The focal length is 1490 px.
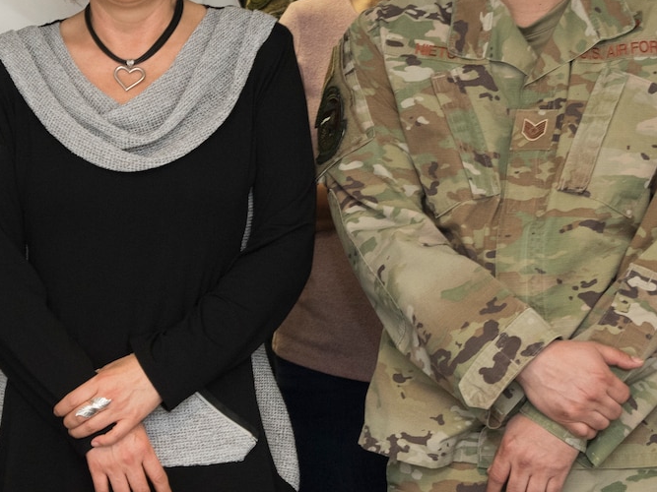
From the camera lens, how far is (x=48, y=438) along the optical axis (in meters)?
1.97

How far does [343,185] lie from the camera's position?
7.22ft

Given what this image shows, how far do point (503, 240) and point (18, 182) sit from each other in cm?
68

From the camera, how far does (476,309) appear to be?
2.06m

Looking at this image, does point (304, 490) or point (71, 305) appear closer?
point (71, 305)

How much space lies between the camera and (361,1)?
9.36ft

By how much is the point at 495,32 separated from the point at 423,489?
662 millimetres

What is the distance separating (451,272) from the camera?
2.08 metres

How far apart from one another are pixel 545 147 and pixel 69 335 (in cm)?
72

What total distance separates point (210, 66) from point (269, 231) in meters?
0.24

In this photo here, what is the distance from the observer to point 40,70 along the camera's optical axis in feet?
6.62

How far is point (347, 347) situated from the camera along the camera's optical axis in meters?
2.65

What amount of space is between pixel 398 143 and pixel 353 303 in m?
0.53

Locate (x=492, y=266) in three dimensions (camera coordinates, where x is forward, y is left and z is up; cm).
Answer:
(215, -22, -3)

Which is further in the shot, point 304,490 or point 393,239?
point 304,490

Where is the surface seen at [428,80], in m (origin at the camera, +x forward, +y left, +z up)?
(2.21, -0.14, 0.24)

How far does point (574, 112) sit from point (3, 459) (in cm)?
93

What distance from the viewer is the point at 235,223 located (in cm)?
201

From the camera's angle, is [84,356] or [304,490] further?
[304,490]

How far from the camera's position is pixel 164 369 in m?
1.91

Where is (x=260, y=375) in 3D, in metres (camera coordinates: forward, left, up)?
(2.08, 0.09, -0.18)
